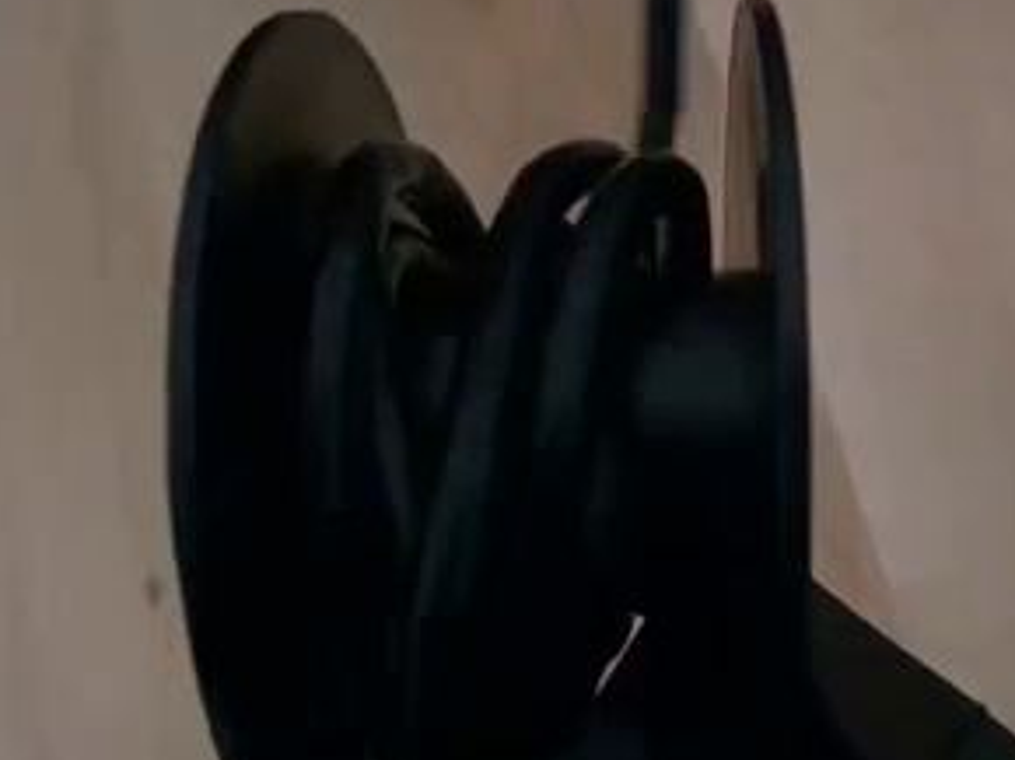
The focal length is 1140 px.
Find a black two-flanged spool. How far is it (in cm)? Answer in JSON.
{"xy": [491, 404], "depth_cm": 8.6}
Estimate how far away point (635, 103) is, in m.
0.251
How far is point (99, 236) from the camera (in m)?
0.256
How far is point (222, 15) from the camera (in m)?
0.266
